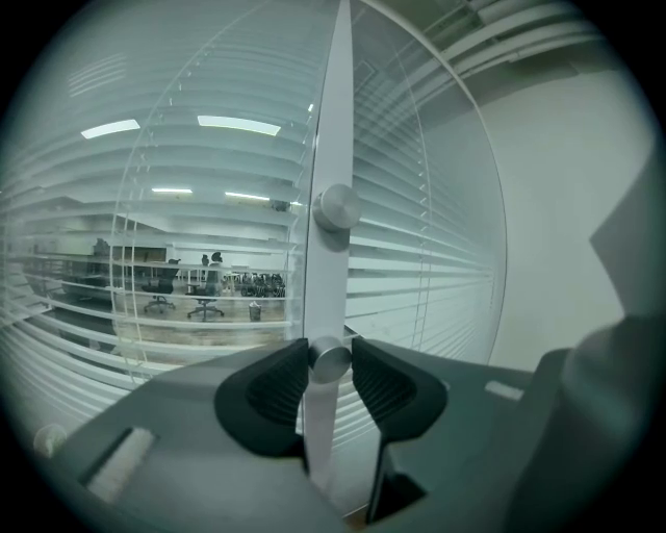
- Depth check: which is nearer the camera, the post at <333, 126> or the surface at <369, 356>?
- Closer: the surface at <369, 356>
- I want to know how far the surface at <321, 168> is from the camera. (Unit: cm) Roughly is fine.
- About 10 cm.
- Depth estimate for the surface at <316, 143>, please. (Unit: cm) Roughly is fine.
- 10 cm from the camera.
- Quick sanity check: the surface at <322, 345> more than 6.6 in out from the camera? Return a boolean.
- false
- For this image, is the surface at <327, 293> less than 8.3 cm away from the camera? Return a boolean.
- false
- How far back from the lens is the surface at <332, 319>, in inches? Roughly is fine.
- 4 in.
